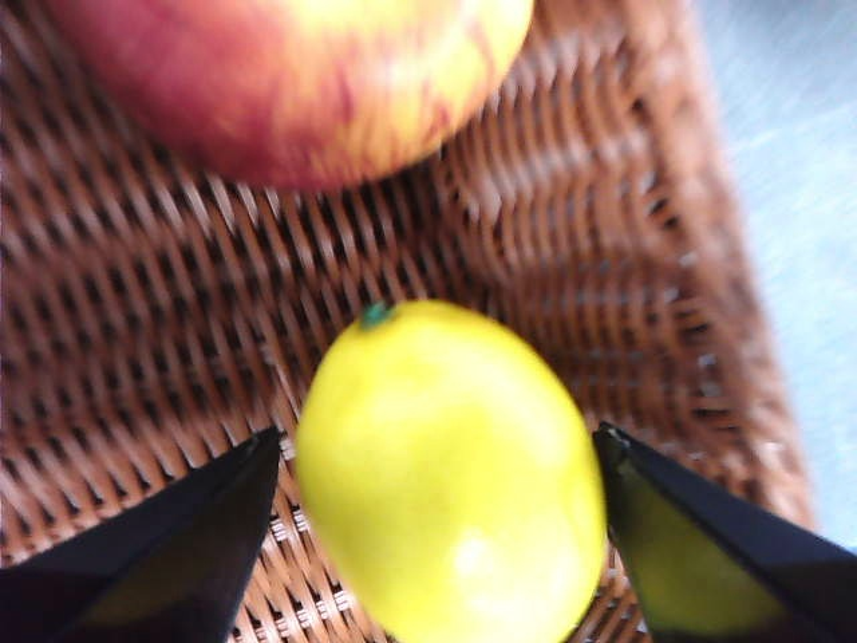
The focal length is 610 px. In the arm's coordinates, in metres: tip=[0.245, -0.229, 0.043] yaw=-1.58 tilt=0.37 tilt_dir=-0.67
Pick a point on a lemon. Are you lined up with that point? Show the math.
Lemon: pixel (449, 474)
Spot straight below the gripper: (438, 445)
Offset right in the image ~ -0.005 m
Offset up in the image ~ 0.003 m
Image right, in the arm's axes = (cos(yaw), sin(yaw)) = (cos(-1.58), sin(-1.58)) = (-0.009, -1.000)
Image up, in the arm's axes = (-sin(yaw), cos(yaw)) = (1.000, -0.009)
Move = offset right * image right + offset up * image up = -0.005 * (-0.009, -1.000) + 0.003 * (1.000, -0.009) = (0.003, 0.005) m
New position = tip + move = (0.245, -0.229) + (0.003, 0.005) = (0.248, -0.224) m
Distance to move = sqrt(0.003**2 + 0.005**2) = 0.006 m
Lined up (within 0.02 m)? 0.006 < 0.02, so yes
